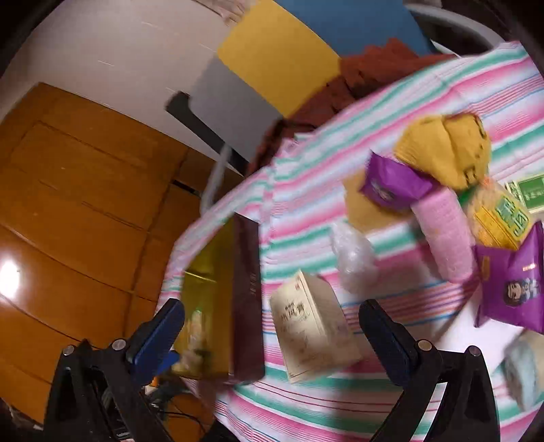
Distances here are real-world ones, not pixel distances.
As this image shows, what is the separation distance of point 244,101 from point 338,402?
1.058 m

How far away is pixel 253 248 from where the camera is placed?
0.345 meters

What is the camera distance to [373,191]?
15.7 centimetres

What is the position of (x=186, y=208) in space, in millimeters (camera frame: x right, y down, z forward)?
(-585, -207, 1357)

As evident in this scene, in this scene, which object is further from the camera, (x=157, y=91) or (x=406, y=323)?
(x=157, y=91)

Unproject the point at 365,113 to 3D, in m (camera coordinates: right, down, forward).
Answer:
(0.151, -0.200, 0.266)

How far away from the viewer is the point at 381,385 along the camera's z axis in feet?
0.424

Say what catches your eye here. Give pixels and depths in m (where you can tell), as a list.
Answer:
- cream box (315,335): 0.157 m
- yellow packet (500,218)

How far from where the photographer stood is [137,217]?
111.4cm

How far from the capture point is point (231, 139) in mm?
1048

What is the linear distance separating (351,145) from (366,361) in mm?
280

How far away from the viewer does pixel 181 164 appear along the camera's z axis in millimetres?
1406

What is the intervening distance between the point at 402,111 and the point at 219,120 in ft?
3.241

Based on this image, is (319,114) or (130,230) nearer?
(319,114)

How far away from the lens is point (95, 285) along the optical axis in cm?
83.4

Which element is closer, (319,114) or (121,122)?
(319,114)

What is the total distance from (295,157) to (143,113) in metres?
1.498

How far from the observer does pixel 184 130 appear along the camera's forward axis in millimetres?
1343
